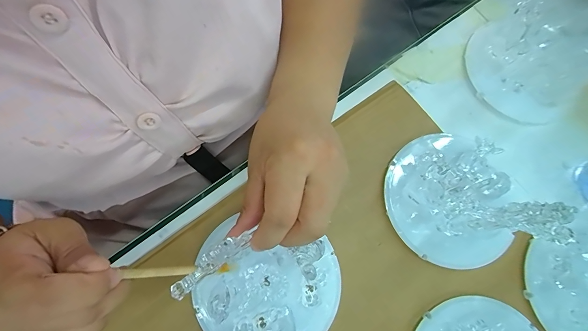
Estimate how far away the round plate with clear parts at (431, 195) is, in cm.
28.6
